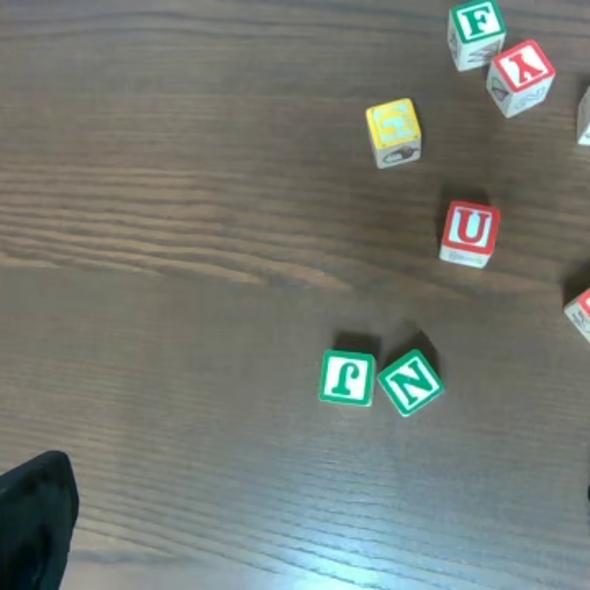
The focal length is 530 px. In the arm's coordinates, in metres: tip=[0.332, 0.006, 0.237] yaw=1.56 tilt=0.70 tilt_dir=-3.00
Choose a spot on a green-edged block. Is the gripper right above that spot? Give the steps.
Green-edged block: at (410, 382)
Spot straight below the gripper: (374, 440)
Gap right in the image ~ 0.023 m
Gap up in the image ~ 0.033 m
Image right, in the arm's axes = (cos(yaw), sin(yaw)) = (cos(1.56), sin(1.56)) = (0.011, 1.000)
Image up, in the arm's axes = (-sin(yaw), cos(yaw)) = (-1.000, 0.011)
Move = gap right * image right + gap up * image up = 0.023 * (0.011, 1.000) + 0.033 * (-1.000, 0.011) = (-0.033, 0.023) m
Target = tip + move = (0.332, 0.006) + (-0.033, 0.023) = (0.299, 0.029) m
Distance to move = sqrt((-0.033)**2 + 0.023**2) = 0.040 m
Lined up (within 0.02 m)? 0.040 >= 0.02, so no
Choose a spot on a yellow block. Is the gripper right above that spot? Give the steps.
Yellow block: at (392, 117)
Spot straight below the gripper: (374, 440)
Gap right in the image ~ 0.015 m
Gap up in the image ~ 0.203 m
Image right, in the arm's axes = (cos(yaw), sin(yaw)) = (cos(1.56), sin(1.56)) = (0.011, 1.000)
Image up, in the arm's axes = (-sin(yaw), cos(yaw)) = (-1.000, 0.011)
Move = gap right * image right + gap up * image up = 0.015 * (0.011, 1.000) + 0.203 * (-1.000, 0.011) = (-0.203, 0.017) m
Target = tip + move = (0.332, 0.006) + (-0.203, 0.017) = (0.129, 0.023) m
Distance to move = sqrt((-0.203)**2 + 0.017**2) = 0.204 m
Lined up (within 0.02 m)? 0.204 >= 0.02, so no
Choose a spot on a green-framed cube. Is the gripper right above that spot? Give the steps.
Green-framed cube: at (476, 35)
Spot straight below the gripper: (374, 440)
Gap right in the image ~ 0.070 m
Gap up in the image ~ 0.259 m
Image right, in the arm's axes = (cos(yaw), sin(yaw)) = (cos(1.56), sin(1.56)) = (0.011, 1.000)
Image up, in the arm's axes = (-sin(yaw), cos(yaw)) = (-1.000, 0.011)
Move = gap right * image right + gap up * image up = 0.070 * (0.011, 1.000) + 0.259 * (-1.000, 0.011) = (-0.258, 0.073) m
Target = tip + move = (0.332, 0.006) + (-0.258, 0.073) = (0.074, 0.079) m
Distance to move = sqrt((-0.258)**2 + 0.073**2) = 0.268 m
Lined up (within 0.02 m)? 0.268 >= 0.02, so no
